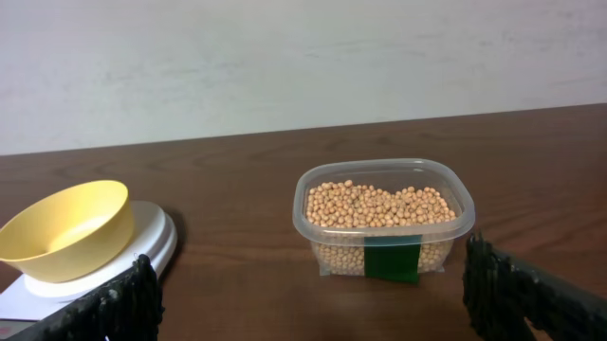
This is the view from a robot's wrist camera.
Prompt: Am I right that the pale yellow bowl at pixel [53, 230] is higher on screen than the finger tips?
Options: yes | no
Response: yes

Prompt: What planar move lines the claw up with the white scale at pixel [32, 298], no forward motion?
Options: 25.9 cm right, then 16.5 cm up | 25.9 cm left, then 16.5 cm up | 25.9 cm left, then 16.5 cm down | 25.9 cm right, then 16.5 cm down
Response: 25.9 cm left, then 16.5 cm down

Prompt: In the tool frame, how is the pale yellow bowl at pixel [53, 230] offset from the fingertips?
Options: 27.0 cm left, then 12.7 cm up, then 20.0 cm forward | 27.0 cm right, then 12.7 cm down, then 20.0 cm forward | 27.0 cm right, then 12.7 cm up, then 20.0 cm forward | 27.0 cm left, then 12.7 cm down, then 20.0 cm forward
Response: 27.0 cm left, then 12.7 cm down, then 20.0 cm forward

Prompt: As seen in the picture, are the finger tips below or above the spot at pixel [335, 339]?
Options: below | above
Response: above

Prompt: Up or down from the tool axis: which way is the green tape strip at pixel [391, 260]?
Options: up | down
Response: down

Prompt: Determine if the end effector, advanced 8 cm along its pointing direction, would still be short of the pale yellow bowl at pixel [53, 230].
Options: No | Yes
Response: Yes

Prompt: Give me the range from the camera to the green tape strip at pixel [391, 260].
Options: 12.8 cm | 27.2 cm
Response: 27.2 cm

